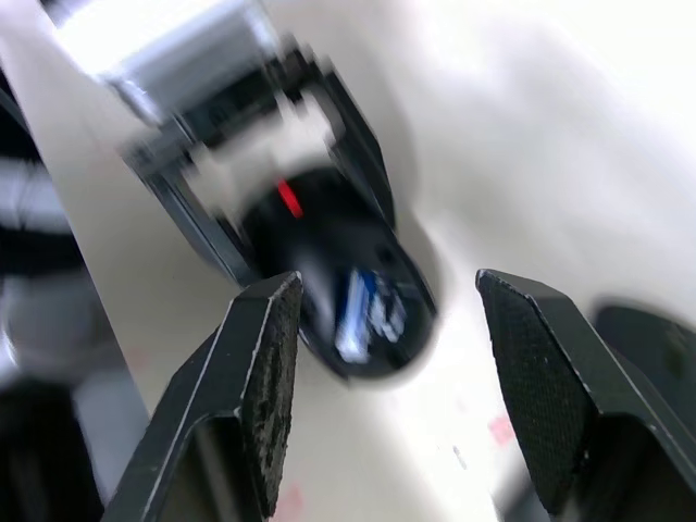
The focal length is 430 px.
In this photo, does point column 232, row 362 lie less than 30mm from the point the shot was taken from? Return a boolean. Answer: False
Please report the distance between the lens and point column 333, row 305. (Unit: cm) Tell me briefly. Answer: The range from the camera to point column 333, row 305 is 17.7cm.
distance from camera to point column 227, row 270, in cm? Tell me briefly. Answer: Point column 227, row 270 appears at a camera distance of 17.3cm.
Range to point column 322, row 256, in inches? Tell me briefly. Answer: From the lens, point column 322, row 256 is about 7.0in away.
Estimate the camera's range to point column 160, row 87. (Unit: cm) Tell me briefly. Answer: The camera is separated from point column 160, row 87 by 11.1cm.
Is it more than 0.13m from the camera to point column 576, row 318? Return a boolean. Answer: False
